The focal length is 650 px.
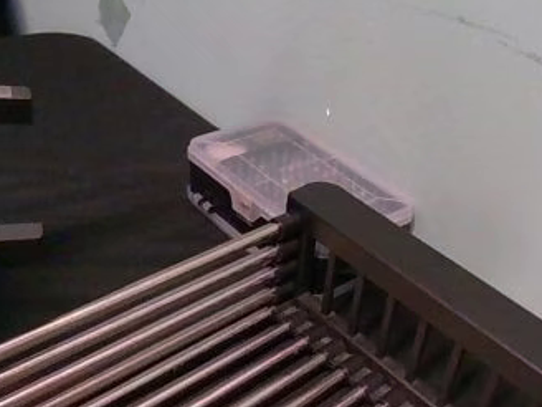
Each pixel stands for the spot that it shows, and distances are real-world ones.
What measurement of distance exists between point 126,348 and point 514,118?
246 millimetres

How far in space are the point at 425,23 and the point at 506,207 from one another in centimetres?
12.3

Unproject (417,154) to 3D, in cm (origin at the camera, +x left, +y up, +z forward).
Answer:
(-9.9, 3.3, 43.7)

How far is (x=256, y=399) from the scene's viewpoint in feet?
1.129

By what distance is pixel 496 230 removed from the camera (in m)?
0.395

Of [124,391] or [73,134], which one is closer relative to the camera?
[124,391]

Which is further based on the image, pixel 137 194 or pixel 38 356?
pixel 137 194

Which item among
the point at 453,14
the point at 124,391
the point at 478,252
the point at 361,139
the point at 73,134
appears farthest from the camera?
the point at 73,134

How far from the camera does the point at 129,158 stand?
58.3cm

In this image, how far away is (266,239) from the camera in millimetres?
370

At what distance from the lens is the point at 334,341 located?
1.247ft

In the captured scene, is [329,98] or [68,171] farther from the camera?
[68,171]

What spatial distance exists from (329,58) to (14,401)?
0.310 meters

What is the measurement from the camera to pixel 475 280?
0.316m

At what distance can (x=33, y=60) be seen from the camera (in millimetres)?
745

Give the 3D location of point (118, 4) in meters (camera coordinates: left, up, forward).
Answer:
(0.160, 0.212, 0.752)

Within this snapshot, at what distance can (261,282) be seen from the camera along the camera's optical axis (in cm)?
38.7

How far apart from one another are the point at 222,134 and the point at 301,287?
164 mm

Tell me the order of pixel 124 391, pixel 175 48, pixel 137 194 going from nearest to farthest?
pixel 124 391
pixel 137 194
pixel 175 48

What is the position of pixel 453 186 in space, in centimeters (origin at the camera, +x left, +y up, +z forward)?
(-11.9, 1.2, 41.6)

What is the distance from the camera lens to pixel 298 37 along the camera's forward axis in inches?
20.07

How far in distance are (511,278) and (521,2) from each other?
16.4 cm
